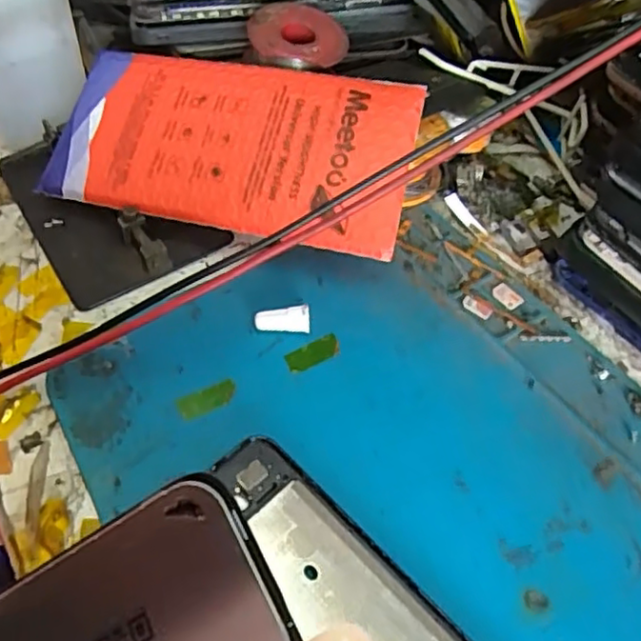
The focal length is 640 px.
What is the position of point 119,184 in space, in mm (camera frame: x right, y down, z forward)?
(-95, -64, 289)

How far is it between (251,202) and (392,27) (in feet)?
0.503

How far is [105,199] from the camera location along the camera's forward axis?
292 millimetres

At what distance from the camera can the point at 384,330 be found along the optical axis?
10.82 inches

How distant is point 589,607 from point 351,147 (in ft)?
0.624

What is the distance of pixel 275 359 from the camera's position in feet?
0.868

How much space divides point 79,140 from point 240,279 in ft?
0.360

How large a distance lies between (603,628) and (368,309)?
0.133 m

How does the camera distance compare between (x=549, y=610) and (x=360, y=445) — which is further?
(x=360, y=445)

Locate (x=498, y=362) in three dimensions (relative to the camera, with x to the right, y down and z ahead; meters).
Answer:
(0.071, 0.016, 0.271)

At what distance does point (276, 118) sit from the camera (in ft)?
0.956

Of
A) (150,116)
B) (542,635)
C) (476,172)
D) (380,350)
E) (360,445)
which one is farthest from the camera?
(476,172)

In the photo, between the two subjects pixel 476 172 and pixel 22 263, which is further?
pixel 476 172

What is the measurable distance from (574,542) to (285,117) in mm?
203

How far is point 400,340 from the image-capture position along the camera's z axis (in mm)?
273

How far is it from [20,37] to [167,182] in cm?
10.4

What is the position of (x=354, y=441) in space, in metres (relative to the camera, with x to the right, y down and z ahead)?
(0.012, 0.043, 0.245)

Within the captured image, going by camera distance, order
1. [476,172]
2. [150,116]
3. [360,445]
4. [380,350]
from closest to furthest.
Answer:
[360,445], [380,350], [150,116], [476,172]

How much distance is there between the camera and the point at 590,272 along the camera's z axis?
0.972ft

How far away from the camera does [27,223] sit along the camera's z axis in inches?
11.80

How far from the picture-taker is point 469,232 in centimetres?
31.5

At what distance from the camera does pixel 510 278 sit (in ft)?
0.984

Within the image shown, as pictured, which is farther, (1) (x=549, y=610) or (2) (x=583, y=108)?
(2) (x=583, y=108)
